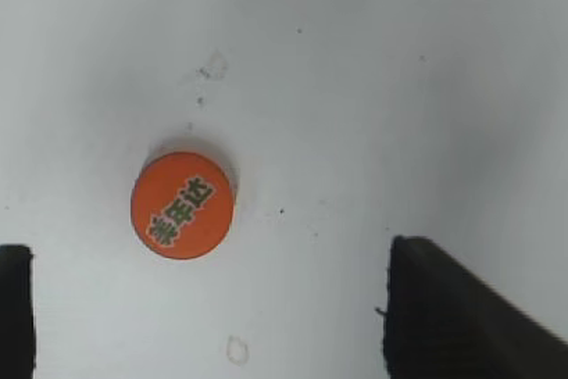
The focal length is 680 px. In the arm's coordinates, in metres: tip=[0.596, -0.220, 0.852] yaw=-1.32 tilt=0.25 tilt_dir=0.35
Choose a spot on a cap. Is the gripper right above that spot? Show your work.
Cap: pixel (181, 203)
Going straight down, the gripper lands at: (216, 208)
Offset right in the image ≈ -0.009 m
Offset up in the image ≈ 0.002 m
Image right, in the arm's axes = (cos(yaw), sin(yaw)) = (cos(-1.32), sin(-1.32)) = (0.248, -0.969)
Image up, in the arm's axes = (-sin(yaw), cos(yaw)) = (0.969, 0.248)
Move = offset right × image right + offset up × image up = -0.009 × (0.248, -0.969) + 0.002 × (0.969, 0.248) = (0.000, 0.009) m
New position = tip + move = (0.596, -0.220) + (0.000, 0.009) = (0.596, -0.211) m
Distance to move = √(0.000² + 0.009²) = 0.009 m
Lined up (within 0.02 m)? 0.009 < 0.02, so yes
